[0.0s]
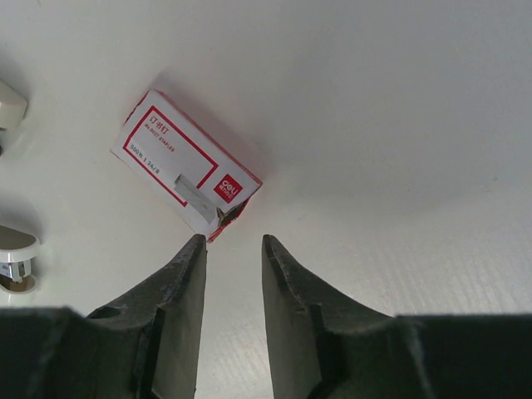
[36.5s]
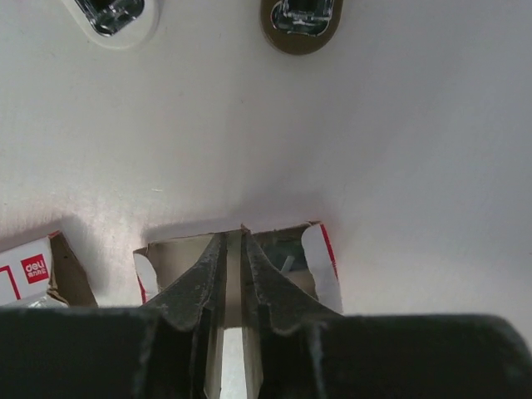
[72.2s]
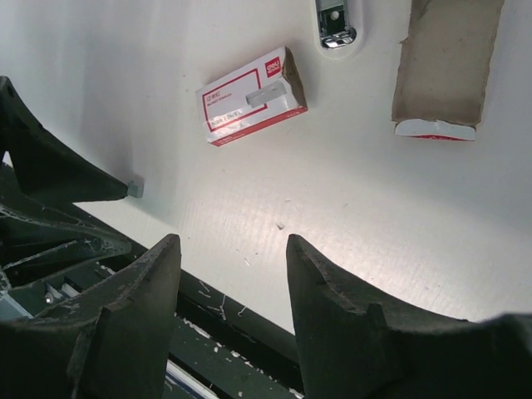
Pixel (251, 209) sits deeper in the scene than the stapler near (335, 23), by 0.058 meters.
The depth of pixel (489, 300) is 0.196 meters.
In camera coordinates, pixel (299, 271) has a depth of 0.120 meters.
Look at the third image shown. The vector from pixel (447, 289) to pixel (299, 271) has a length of 0.125 meters.
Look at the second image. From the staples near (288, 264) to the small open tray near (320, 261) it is 0.014 meters.
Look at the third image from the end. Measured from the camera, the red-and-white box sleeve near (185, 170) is 0.164 meters away.
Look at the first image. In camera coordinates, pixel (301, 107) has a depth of 0.158 meters.
